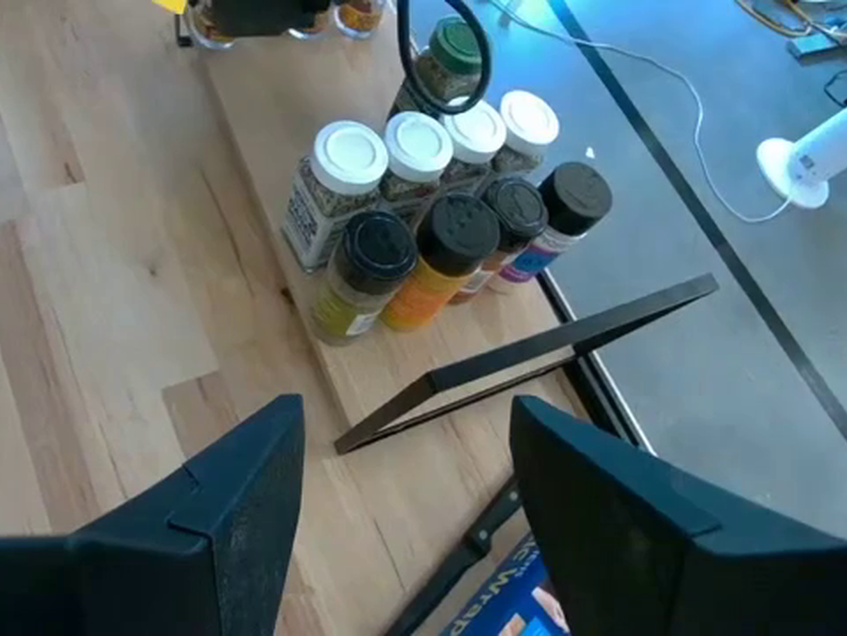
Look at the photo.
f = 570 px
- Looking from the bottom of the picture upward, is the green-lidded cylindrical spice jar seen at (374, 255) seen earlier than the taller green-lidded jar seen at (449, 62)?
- Yes
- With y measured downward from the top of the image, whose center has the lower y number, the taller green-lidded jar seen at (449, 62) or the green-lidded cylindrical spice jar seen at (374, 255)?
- The taller green-lidded jar
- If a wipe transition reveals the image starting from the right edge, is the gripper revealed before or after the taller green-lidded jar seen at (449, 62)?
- After
